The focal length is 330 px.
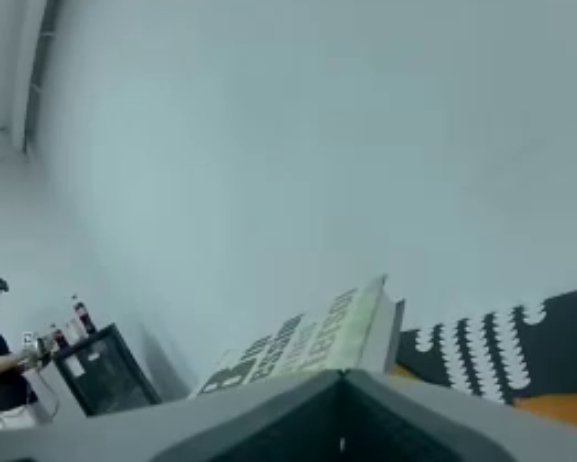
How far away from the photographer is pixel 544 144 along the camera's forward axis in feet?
1.51

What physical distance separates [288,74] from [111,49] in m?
1.03

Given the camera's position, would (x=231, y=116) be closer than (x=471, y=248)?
No

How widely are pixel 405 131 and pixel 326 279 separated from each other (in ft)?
1.45

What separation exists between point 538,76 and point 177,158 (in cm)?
109.9

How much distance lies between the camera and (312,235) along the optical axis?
2.853ft

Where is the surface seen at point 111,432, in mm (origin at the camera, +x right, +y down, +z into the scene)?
(-43, 47, 71)

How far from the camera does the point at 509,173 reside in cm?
51.7

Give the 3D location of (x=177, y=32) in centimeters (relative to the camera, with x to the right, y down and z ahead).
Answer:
(-38.7, -64.8, 100.5)

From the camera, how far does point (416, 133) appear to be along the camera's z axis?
2.007ft

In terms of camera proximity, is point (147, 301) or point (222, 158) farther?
point (147, 301)

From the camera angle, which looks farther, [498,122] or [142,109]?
[142,109]

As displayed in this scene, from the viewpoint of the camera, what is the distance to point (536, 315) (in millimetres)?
538

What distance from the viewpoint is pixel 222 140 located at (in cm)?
99.5

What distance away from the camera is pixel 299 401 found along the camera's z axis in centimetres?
9.0

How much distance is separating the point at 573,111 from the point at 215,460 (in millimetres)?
647

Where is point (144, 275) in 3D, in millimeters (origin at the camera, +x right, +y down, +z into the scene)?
(-715, 221, 1645)

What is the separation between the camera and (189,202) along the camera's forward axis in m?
1.20

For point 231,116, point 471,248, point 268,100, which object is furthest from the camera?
point 231,116

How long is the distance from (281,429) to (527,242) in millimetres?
634

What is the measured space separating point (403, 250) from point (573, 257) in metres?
0.35

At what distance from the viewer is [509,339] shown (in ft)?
1.88

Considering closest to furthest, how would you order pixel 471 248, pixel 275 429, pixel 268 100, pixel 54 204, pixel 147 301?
pixel 275 429 < pixel 471 248 < pixel 268 100 < pixel 147 301 < pixel 54 204
